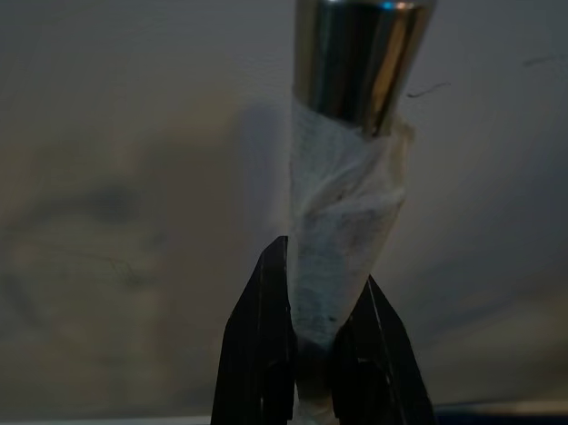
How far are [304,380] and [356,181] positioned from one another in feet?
0.146

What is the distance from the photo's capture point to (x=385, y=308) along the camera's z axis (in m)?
0.074

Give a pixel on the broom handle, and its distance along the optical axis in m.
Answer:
(343, 258), 0.061 m

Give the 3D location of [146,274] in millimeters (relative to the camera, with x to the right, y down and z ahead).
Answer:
(-79, 36, 213)

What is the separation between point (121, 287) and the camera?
0.222 m

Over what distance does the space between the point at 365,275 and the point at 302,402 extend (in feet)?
0.110

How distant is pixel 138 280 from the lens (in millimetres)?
217

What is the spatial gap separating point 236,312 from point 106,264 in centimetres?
16.1

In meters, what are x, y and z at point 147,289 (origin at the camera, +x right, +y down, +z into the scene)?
(-0.082, 0.046, 0.223)

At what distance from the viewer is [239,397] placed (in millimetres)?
62

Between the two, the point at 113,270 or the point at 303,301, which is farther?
the point at 113,270

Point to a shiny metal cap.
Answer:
(362, 48)

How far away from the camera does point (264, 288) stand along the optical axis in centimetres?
7.5

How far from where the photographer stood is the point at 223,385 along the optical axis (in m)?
0.064

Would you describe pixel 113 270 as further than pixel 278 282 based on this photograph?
Yes

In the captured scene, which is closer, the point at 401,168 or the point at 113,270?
the point at 401,168

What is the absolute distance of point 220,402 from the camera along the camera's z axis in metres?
0.063

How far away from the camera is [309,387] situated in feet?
0.253
